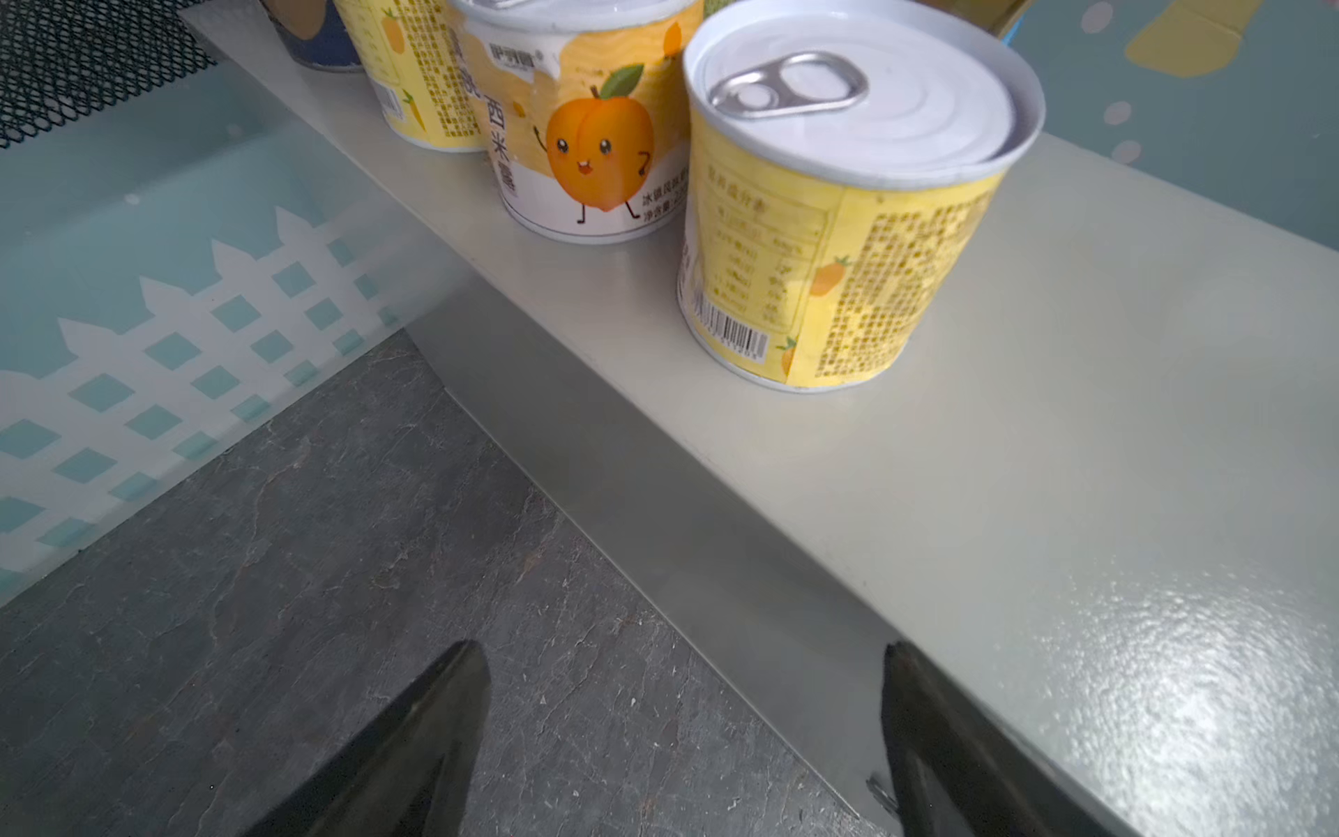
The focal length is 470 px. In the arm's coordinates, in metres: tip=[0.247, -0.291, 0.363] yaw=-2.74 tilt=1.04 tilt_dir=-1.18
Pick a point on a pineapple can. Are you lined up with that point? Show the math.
Pineapple can: pixel (867, 111)
Where the gripper would land if lowered vertically: (671, 715)
Error right in the picture ≈ 0.040 m
Error up in the picture ≈ 0.091 m
Picture right, in the arm's axes = (cos(yaw), sin(yaw)) = (cos(-2.74), sin(-2.74)) = (-0.920, -0.391)
Picture up, in the arm's axes = (-sin(yaw), cos(yaw)) = (0.391, -0.920)
Move = error right × picture right + error up × picture up = 0.040 × (-0.920, -0.391) + 0.091 × (0.391, -0.920) = (-0.001, -0.099) m
Target = tip + move = (0.247, -0.291) + (-0.001, -0.099) = (0.246, -0.390) m
Length of the move = √((-0.001)² + (-0.099)²) = 0.099 m
Lined up (within 0.02 m)? 0.099 ≥ 0.02, so no
